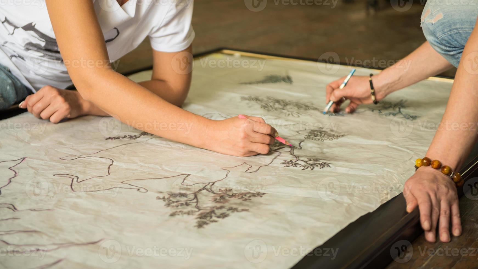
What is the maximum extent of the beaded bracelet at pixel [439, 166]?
0.08 m

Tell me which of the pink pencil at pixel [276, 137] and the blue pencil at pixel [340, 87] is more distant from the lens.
the blue pencil

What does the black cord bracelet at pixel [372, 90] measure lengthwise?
0.06 m

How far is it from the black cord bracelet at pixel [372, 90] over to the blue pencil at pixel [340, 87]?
0.06 m

